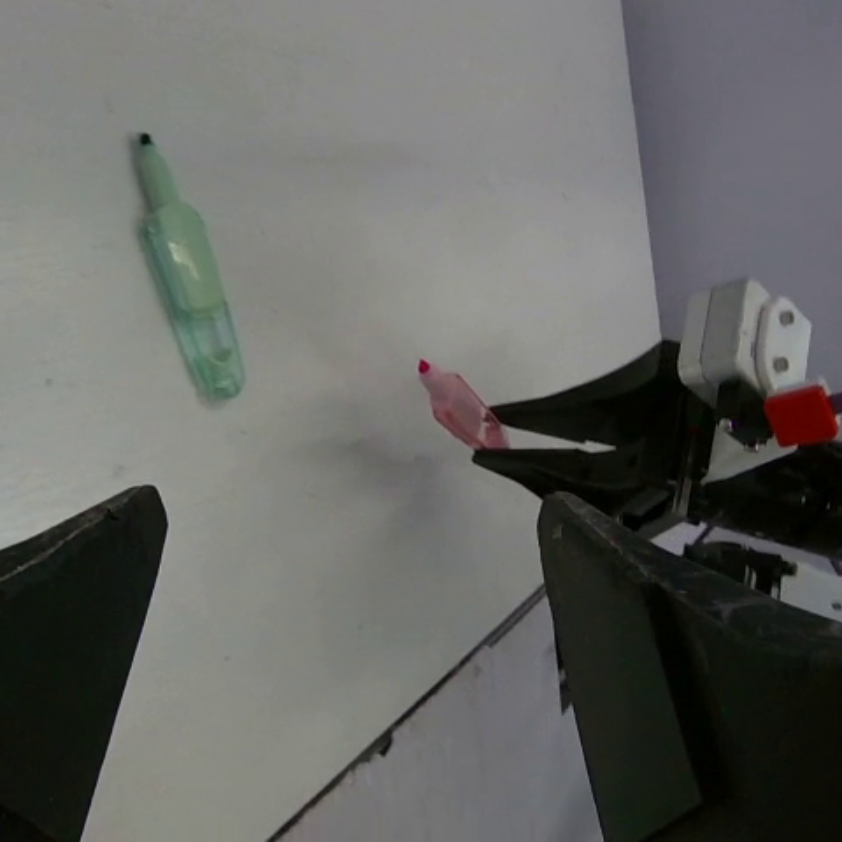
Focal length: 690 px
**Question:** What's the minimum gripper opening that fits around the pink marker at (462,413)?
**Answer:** 2.5 centimetres.

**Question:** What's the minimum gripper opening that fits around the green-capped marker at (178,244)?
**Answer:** 2.6 centimetres.

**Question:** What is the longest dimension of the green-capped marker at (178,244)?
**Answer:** 11.6 centimetres.

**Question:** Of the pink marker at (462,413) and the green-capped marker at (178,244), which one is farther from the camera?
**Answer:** The pink marker.

